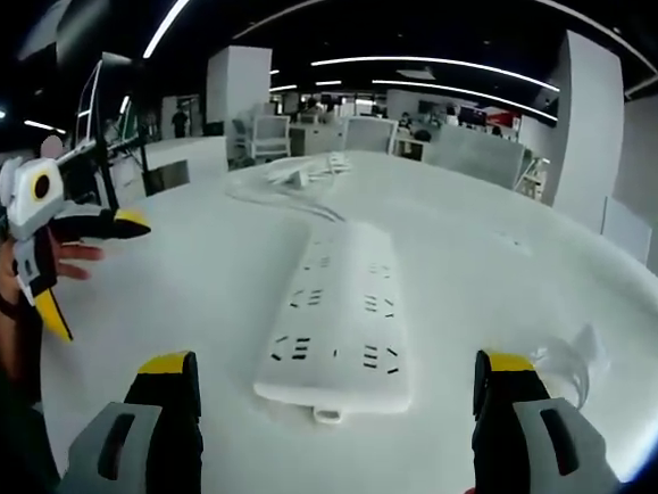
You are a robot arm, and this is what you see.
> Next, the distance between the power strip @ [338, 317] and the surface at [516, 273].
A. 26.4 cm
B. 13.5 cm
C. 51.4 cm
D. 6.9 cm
A. 26.4 cm
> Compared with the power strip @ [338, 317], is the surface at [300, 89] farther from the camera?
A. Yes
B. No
A. Yes
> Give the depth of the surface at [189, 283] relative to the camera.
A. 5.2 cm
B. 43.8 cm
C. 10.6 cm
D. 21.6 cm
D. 21.6 cm
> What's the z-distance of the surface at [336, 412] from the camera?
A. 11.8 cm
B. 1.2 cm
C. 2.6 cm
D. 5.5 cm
A. 11.8 cm
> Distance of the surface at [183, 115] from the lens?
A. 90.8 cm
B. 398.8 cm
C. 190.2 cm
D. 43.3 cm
B. 398.8 cm
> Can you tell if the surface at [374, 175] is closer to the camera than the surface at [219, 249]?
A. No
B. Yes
A. No
